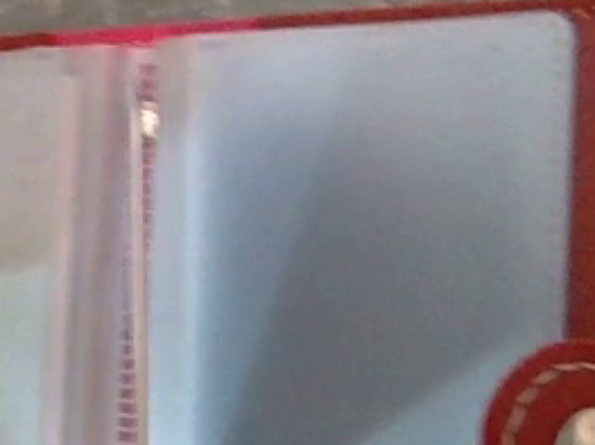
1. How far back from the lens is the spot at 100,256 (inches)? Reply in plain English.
Close to 5.9 in.
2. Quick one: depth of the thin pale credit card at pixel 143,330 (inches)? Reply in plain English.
5.4 in from the camera.
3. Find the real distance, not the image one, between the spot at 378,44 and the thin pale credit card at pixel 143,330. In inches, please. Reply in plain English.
Around 2.2 in.
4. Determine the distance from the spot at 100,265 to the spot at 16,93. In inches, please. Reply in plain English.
~1.4 in
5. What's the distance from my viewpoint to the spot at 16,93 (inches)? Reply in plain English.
Approximately 6.1 in.
